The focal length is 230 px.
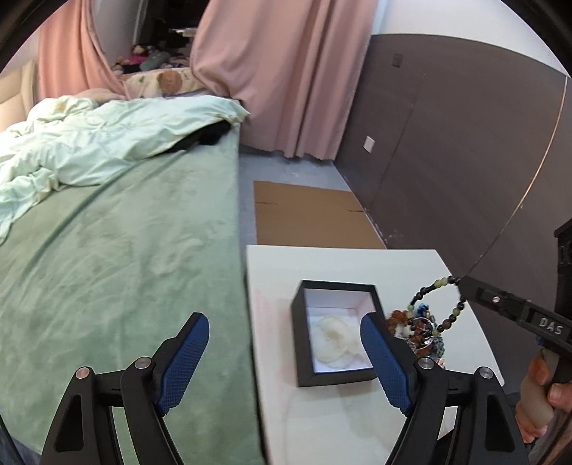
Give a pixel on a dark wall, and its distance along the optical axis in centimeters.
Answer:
(451,159), 77.1 centimeters

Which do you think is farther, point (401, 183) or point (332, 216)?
point (332, 216)

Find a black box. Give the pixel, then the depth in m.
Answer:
[295, 331], 0.268 m

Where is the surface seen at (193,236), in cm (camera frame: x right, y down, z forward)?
(-15.8, 0.6, 37.8)

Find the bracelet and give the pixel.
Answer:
(438, 305)

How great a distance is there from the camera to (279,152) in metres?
1.810

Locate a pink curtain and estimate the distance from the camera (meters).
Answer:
(289, 72), 1.301 meters

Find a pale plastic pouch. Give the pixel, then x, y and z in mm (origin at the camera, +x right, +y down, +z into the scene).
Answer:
[332,339], at (61, 137, 275)

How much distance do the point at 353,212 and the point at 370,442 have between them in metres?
1.325

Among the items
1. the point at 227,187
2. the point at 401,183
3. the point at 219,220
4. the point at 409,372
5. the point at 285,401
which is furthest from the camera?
the point at 401,183

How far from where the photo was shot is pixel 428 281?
404mm

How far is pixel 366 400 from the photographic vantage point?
221 millimetres

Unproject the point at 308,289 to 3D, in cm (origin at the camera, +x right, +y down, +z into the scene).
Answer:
(2.8, 7.1, 28.5)

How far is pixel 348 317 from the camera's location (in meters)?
0.313

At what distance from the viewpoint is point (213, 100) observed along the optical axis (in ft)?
2.395

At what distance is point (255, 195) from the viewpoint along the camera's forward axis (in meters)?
1.340

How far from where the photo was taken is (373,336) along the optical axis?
93 mm

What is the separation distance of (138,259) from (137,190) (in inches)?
8.64

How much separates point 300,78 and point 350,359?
1.611 meters

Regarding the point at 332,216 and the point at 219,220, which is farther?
the point at 332,216

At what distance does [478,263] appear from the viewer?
632mm

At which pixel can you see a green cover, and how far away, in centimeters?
(111,235), 33.2 centimeters

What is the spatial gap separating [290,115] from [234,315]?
5.089ft
